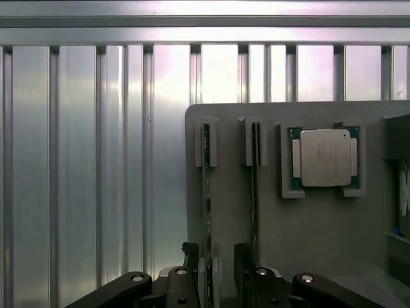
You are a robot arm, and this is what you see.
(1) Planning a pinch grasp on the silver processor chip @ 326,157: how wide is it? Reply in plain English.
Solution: The width of the silver processor chip @ 326,157 is 3.8 cm.
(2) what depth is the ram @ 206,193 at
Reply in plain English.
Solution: The range from the camera to the ram @ 206,193 is 18.7 cm.
